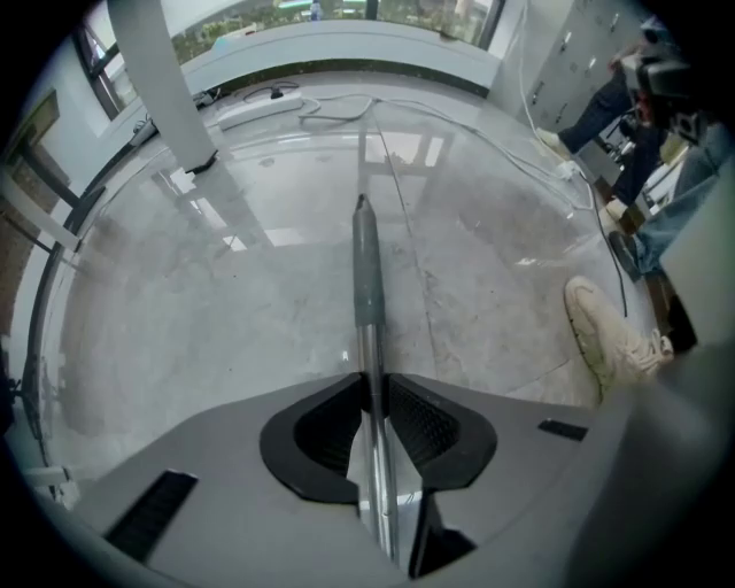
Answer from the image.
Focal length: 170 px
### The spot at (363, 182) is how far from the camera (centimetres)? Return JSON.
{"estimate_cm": 17}

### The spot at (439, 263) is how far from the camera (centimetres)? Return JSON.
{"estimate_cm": 15}

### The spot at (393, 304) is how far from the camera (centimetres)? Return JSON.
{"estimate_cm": 13}

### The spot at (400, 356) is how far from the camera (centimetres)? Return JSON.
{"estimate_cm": 13}

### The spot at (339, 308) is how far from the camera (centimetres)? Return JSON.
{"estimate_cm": 12}

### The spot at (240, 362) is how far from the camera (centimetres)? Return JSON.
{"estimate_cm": 10}

